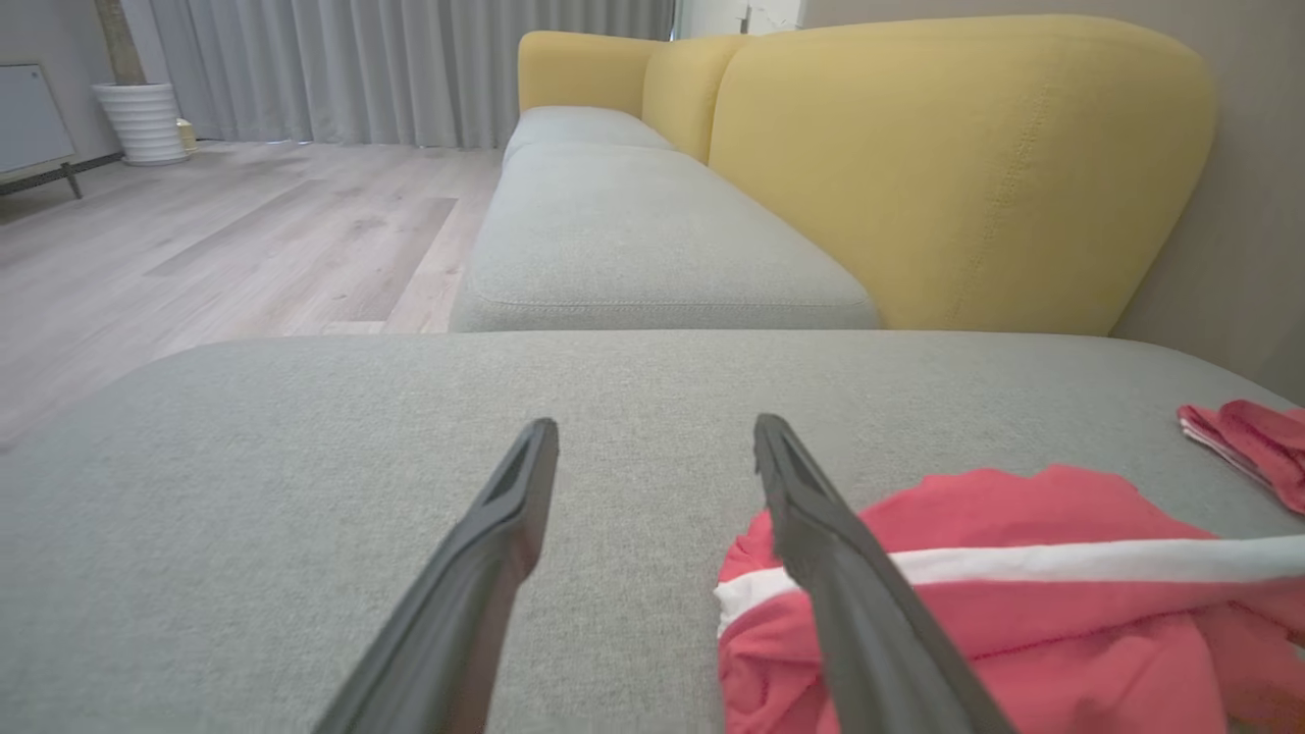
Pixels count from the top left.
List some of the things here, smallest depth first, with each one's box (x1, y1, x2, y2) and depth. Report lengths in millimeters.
- red cloth: [718, 466, 1305, 734], 150 mm
- yellow gray sofa: [453, 16, 1215, 334], 541 mm
- white plant pot: [93, 84, 188, 165], 2281 mm
- gray curtain: [153, 0, 674, 148], 3066 mm

